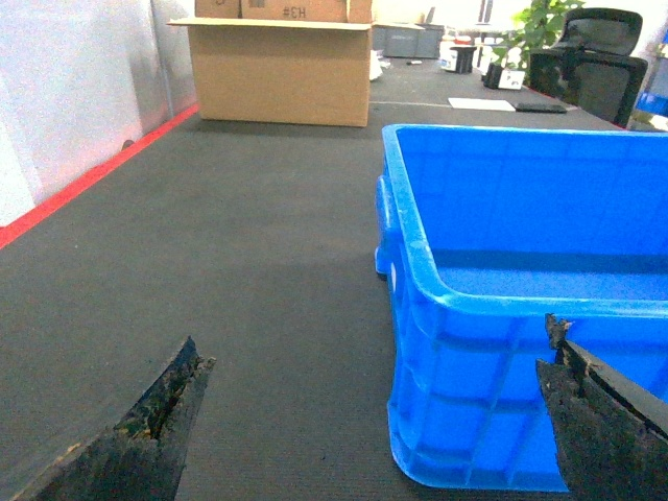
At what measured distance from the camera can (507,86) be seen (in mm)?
1789

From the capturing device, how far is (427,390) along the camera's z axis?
248mm

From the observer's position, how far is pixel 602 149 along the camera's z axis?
47.6cm

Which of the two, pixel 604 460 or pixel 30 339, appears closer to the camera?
pixel 604 460

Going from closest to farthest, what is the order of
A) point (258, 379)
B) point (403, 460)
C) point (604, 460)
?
point (604, 460) → point (403, 460) → point (258, 379)

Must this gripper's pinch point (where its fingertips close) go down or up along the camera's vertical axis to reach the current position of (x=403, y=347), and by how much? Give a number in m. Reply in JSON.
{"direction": "down", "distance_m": 0.034}

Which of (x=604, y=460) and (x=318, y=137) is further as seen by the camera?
(x=318, y=137)

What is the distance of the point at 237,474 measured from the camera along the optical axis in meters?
0.299

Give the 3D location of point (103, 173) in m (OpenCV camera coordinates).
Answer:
(-0.454, -0.165, 0.796)

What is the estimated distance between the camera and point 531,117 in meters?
1.304

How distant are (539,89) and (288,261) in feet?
5.797

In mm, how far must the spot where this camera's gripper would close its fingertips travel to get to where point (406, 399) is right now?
199

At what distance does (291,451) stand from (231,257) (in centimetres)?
29.6

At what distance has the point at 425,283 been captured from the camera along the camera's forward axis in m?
0.215

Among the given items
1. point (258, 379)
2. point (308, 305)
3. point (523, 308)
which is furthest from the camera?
point (308, 305)

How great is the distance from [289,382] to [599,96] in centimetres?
179.0

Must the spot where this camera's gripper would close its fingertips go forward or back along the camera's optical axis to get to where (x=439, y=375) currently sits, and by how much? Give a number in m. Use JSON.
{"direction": "forward", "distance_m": 0.137}

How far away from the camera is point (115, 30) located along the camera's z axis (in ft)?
2.893

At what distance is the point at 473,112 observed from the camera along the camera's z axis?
135.5cm

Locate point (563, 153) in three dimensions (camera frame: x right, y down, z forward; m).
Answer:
(0.250, -0.122, 0.479)

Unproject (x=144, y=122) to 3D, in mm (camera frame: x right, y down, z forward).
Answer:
(-482, -335, 1018)

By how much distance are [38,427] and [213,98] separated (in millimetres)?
945

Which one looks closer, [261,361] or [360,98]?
[261,361]

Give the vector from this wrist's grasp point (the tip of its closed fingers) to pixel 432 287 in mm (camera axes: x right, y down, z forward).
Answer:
(36, -9, 111)

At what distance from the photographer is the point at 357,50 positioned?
102.0 cm

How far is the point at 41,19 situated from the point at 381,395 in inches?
31.23

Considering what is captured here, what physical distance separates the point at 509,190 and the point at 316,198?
1.075ft
